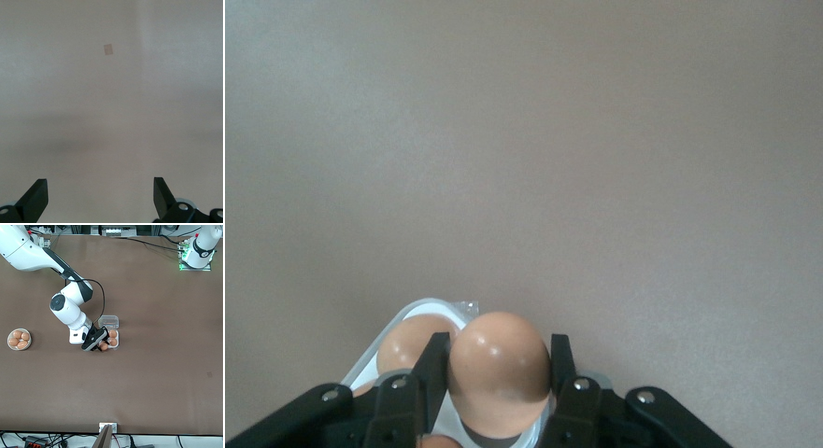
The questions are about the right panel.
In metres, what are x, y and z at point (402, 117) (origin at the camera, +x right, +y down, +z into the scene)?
(-0.108, -0.094, 0.312)

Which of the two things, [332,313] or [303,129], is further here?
[303,129]

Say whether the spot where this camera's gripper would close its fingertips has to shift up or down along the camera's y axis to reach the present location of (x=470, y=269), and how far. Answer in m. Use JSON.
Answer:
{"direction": "up", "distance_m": 0.029}

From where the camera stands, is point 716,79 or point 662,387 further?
point 716,79

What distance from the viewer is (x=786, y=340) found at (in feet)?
0.632

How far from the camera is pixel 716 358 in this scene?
0.196m

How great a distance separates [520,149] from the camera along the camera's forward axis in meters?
0.273

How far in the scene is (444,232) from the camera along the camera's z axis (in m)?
0.263

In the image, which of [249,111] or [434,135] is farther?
[249,111]

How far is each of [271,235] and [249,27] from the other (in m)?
0.283

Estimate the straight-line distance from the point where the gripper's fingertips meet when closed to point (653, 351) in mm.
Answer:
93

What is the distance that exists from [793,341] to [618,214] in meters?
0.118

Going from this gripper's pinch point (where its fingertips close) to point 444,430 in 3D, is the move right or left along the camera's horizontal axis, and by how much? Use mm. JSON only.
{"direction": "left", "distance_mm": 29}

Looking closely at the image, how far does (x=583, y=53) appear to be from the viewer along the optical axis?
11.52 inches

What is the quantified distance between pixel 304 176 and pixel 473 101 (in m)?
0.162

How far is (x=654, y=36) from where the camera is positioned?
283 mm

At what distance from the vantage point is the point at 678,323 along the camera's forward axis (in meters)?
0.207

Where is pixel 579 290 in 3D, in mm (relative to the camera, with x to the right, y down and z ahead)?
(33, 41, 227)

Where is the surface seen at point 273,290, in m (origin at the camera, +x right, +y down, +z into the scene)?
(-0.198, 0.051, 0.279)

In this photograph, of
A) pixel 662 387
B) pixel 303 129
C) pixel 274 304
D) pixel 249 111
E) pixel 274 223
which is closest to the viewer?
pixel 662 387

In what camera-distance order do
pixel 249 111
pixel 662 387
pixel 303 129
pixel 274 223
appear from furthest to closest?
1. pixel 249 111
2. pixel 303 129
3. pixel 274 223
4. pixel 662 387

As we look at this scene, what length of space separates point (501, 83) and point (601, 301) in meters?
0.195

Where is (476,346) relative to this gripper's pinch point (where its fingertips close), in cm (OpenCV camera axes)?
(-0.8, -1.3, -2.5)

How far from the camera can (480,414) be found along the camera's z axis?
0.134 metres

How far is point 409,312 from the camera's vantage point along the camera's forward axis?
0.207 meters

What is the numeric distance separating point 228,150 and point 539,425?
15.03 inches

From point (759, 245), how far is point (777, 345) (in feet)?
0.185
